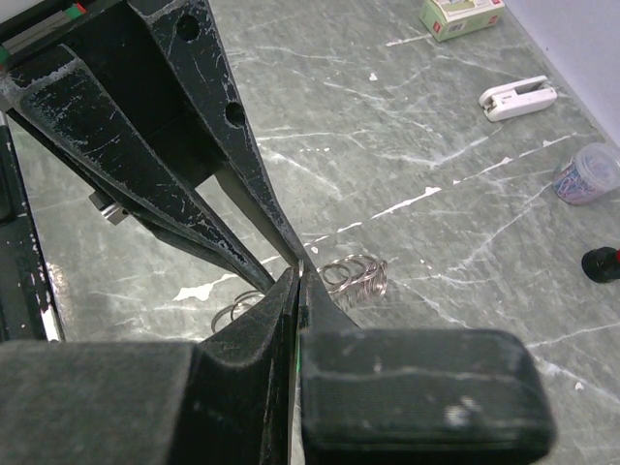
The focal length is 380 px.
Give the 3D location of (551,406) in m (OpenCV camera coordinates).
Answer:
(0.243, 0.183, 0.390)

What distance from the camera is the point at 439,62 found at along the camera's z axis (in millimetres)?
541

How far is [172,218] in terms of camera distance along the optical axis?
0.454 ft

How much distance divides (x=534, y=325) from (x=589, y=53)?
40.6 cm

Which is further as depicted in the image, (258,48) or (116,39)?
(258,48)

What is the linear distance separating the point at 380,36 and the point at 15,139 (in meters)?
0.476

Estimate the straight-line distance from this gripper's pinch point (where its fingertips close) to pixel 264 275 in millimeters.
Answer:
23

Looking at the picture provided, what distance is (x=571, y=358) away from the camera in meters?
0.410

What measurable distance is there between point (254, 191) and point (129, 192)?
0.148 ft

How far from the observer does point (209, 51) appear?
126mm

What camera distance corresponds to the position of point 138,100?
13.4cm

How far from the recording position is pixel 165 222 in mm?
141

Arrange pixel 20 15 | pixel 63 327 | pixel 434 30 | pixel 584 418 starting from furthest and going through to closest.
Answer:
pixel 434 30 → pixel 584 418 → pixel 63 327 → pixel 20 15

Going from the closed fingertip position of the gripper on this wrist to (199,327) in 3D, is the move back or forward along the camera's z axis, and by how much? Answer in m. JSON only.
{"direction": "forward", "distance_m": 0.222}

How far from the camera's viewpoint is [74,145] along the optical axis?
113 millimetres

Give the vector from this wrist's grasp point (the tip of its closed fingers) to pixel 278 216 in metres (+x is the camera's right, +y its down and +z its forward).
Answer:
(-0.013, -0.022, 0.008)

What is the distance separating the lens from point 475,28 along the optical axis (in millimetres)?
566

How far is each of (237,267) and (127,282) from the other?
0.900 ft

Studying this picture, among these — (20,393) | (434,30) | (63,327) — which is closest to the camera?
(20,393)

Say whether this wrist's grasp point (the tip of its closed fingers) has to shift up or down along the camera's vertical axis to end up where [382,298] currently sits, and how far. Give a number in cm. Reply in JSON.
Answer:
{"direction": "down", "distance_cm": 5.7}

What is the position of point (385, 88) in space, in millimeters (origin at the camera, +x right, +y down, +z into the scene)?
(91, -189, 510)

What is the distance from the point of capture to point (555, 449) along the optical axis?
0.099 feet

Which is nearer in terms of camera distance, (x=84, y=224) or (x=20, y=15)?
(x=20, y=15)

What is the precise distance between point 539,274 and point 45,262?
53.5cm

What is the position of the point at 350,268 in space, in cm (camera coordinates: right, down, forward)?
(3.6, 4.2, 41.4)

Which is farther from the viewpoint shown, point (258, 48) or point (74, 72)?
point (258, 48)

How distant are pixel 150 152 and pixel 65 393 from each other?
111 mm
